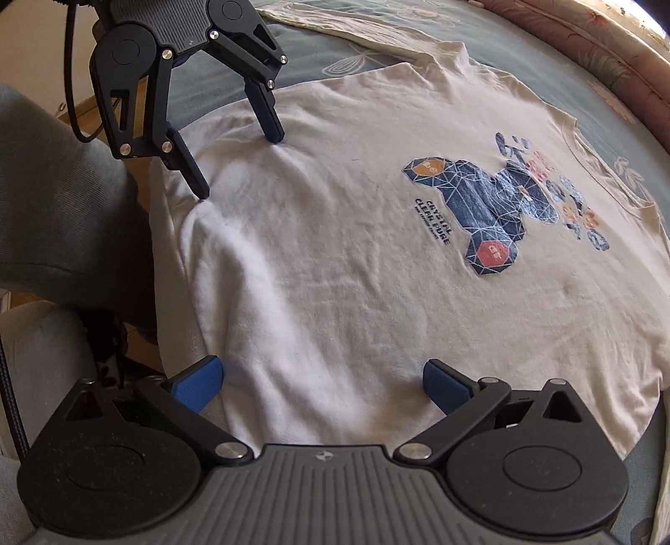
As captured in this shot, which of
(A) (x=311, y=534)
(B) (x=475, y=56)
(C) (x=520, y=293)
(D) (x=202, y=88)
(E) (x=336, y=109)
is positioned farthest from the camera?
(B) (x=475, y=56)

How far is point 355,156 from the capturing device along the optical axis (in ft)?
0.719

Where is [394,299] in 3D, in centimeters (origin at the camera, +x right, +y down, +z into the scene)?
(3.8, 0.6, 16.9)

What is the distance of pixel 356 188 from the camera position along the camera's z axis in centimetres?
20.3

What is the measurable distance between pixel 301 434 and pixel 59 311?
31.5 cm

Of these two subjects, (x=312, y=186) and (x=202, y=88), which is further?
(x=202, y=88)

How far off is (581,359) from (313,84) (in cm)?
32.5

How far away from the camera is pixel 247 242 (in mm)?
189

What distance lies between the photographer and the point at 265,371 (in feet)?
0.492

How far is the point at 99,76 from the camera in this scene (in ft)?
0.359

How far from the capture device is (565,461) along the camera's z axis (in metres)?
0.042

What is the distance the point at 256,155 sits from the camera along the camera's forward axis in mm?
223

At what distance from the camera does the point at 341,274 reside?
0.581 ft

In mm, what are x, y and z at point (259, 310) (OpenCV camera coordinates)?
(-34, 12, 165)

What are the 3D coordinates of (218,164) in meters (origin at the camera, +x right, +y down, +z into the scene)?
(-0.082, -0.097, 0.221)

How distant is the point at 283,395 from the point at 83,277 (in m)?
0.264

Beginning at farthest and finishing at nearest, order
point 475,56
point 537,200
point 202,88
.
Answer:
point 475,56 > point 202,88 > point 537,200

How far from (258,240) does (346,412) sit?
11.4 cm

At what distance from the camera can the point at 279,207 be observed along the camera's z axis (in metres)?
0.202

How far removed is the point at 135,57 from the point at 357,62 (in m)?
0.271

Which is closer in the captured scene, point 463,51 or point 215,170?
point 215,170

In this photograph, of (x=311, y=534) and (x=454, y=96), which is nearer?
(x=311, y=534)

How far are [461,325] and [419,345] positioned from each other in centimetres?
2.8
